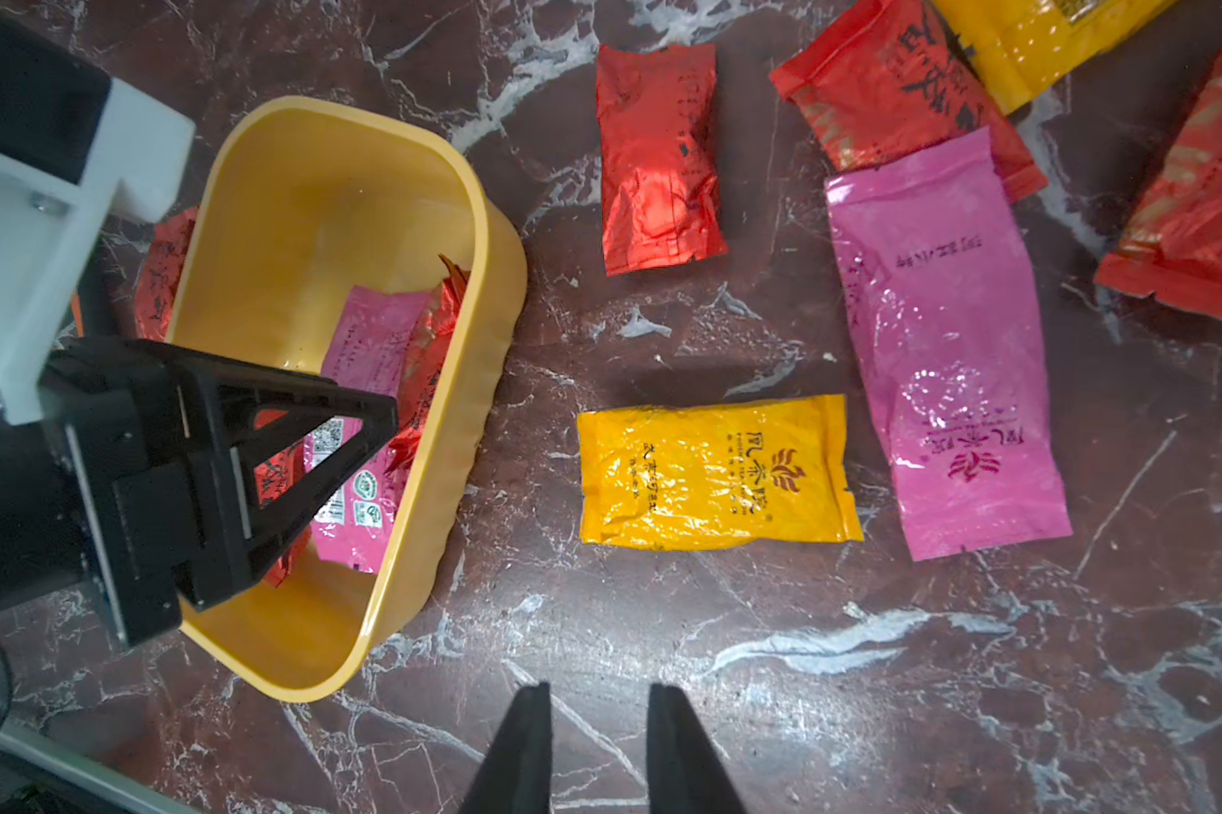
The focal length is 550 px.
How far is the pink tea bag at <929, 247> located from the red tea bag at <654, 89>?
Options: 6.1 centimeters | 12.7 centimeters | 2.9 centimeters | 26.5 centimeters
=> 12.7 centimeters
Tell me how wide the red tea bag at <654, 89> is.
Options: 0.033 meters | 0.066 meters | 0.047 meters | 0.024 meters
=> 0.047 meters
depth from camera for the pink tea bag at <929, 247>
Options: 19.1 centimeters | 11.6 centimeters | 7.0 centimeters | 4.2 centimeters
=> 19.1 centimeters
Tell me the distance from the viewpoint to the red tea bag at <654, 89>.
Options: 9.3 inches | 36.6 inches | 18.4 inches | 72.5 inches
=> 9.3 inches
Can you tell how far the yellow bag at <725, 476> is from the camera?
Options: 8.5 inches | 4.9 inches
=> 8.5 inches
